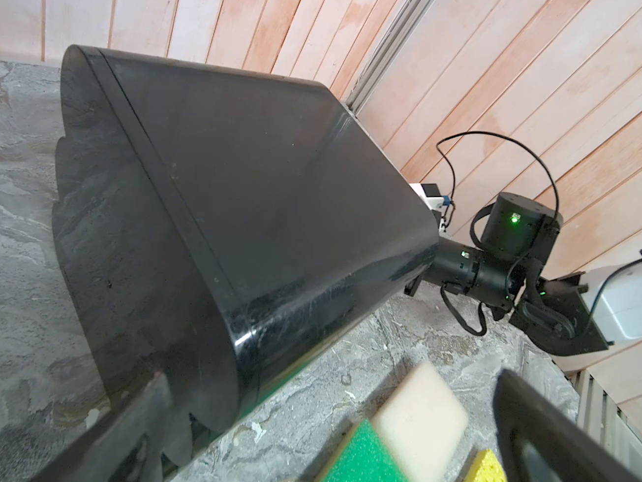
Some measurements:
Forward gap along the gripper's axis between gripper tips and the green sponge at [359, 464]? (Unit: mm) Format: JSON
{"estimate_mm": 90}
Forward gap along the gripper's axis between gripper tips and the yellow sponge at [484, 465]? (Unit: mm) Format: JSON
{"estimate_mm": 127}
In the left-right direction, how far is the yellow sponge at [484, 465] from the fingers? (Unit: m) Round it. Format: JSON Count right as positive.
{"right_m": 0.16}
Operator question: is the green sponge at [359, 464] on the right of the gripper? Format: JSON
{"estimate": true}
